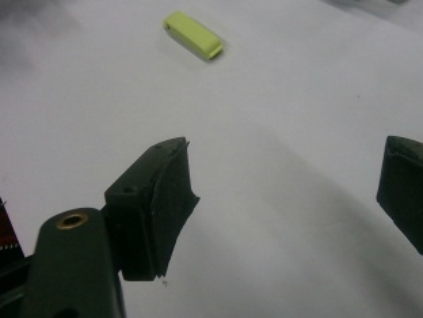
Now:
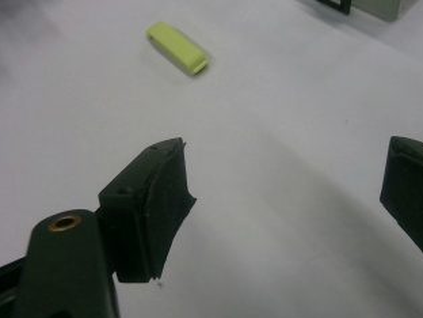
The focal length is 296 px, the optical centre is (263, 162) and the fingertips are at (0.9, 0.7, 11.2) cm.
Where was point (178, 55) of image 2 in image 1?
[194, 40]
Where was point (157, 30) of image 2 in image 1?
[175, 19]
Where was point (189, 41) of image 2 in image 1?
[204, 28]
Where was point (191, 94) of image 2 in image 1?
[205, 81]
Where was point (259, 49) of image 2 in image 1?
[272, 34]
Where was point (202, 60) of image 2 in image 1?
[218, 45]
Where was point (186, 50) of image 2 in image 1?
[202, 36]
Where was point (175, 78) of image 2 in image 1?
[191, 64]
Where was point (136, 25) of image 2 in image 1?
[153, 16]
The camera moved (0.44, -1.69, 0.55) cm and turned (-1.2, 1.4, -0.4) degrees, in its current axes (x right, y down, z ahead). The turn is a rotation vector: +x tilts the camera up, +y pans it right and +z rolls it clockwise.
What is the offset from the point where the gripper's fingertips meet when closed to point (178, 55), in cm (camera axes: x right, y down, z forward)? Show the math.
In image 1: (194, 40)
Lens distortion: small
Without the rotation = (194, 40) rotated by (1.2, -1.4, 0.4) degrees = (187, 31)
Disparity in y = 31 - 55 = -24 px
Pixels from centre = 31 - 162 = -131 px
Depth = (focal length * move down - pixels from centre * move ahead) / disparity = (296 * (-1.69) - (-131) * 0.55) / (-24) = (-500.24 - (-72.05)) / (-24) = -428.19 / (-24) = 17.8 cm
Right of the camera = (x - centre x) * depth / focal length = (178 - 263) * 17.8 / 296 = -5.1 cm
Down from the camera = (y - centre y) * depth / focal length = (55 - 162) * 17.8 / 296 = -6.4 cm
Offset = (right, down, depth) - fingertips = (-5.1, -6.4, 17.8) - (0.9, 0.7, 11.2) = (-6.0, -7.1, 6.6) cm
Would closing now pinch that exact spot? no
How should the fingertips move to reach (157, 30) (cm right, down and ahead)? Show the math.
In image 1: (175, 19)
Lens distortion: small
Without the rotation = (175, 19) rotated by (1.2, -1.4, 0.4) degrees = (167, 9)
Disparity in y = 9 - 30 = -21 px
Pixels from centre = 9 - 162 = -153 px
Depth = (focal length * move down - pixels from centre * move ahead) / disparity = (296 * (-1.69) - (-153) * 0.55) / (-21) = (-500.24 - (-84.15)) / (-21) = -416.09 / (-21) = 19.8 cm
Right of the camera = (x - centre x) * depth / focal length = (157 - 263) * 19.8 / 296 = -7.1 cm
Down from the camera = (y - centre y) * depth / focal length = (30 - 162) * 19.8 / 296 = -8.8 cm
Offset = (right, down, depth) - fingertips = (-7.1, -8.8, 19.8) - (0.9, 0.7, 11.2) = (-8.0, -9.5, 8.6) cm
Would closing now pinch that exact spot? no
